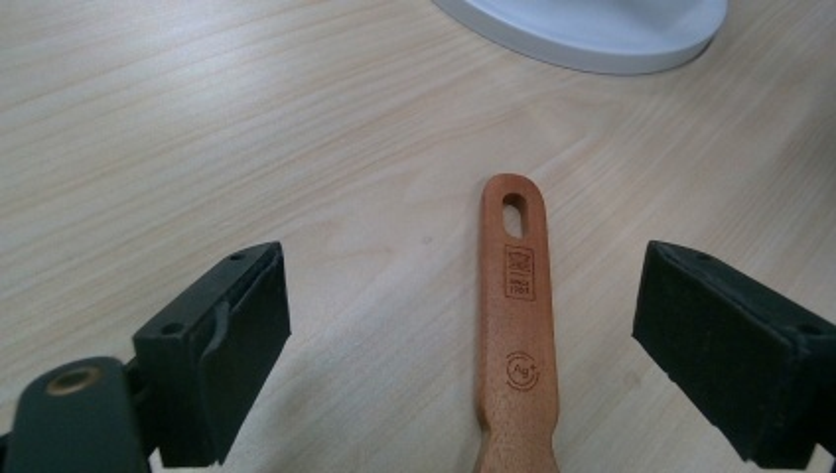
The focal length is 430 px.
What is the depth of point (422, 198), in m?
0.169
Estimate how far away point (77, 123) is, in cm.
16.1
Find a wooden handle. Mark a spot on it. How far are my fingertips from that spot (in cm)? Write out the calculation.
Where the fingertips would meet: pixel (454, 264), depth ≈ 11.4 cm
Wooden handle: pixel (517, 363), depth ≈ 13.4 cm
Forward = object depth - fingertip depth = 13.4 - 11.4 = 2.0 cm
Right of the fingertips ≈ 2.1 cm
Down from the fingertips ≈ 3.2 cm
Straight-line distance = √(forward² + right² + down²) = √(2.0² + 2.1² + 3.2²) = 4.3 cm
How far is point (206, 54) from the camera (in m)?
0.188
